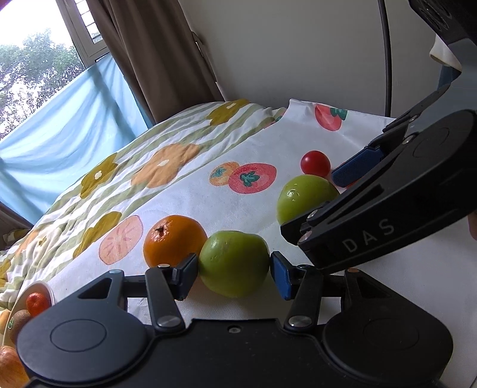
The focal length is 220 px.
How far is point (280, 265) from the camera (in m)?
0.120
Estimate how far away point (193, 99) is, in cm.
132.1
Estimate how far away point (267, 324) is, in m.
0.062
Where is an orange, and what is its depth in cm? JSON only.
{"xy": [173, 238], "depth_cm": 17.3}
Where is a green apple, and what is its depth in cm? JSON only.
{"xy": [234, 263], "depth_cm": 13.0}
